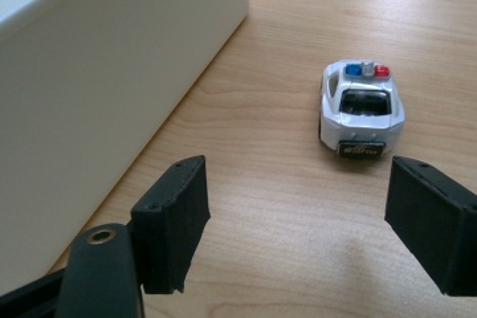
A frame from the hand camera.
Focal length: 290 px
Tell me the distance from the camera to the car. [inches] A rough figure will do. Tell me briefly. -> 5 inches from the camera.
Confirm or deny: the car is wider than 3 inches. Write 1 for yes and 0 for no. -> 0
